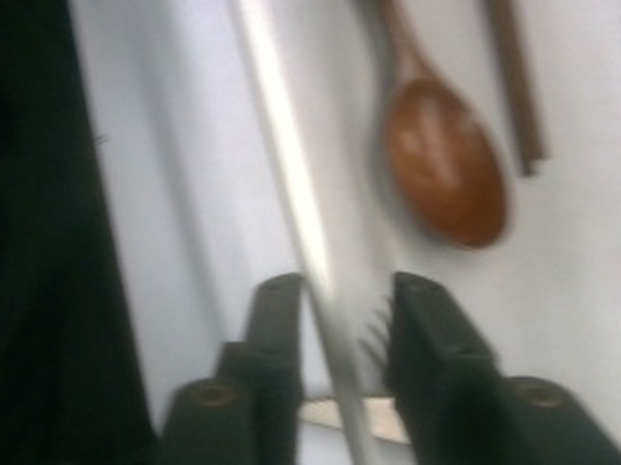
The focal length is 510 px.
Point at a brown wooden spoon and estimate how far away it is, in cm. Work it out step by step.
Position in the image: (440, 152)
Endpoints: (387, 146), (468, 105)
Apparent span = sqrt((468 - 387)^2 + (146 - 105)^2) = 91 px
True span ≈ 3.2 cm
Distance = focal length * true span / apparent span = 510 * 3.2 / 91 = 17.9 cm
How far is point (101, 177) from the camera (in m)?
0.17
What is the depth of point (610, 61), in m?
0.21
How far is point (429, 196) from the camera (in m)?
0.17
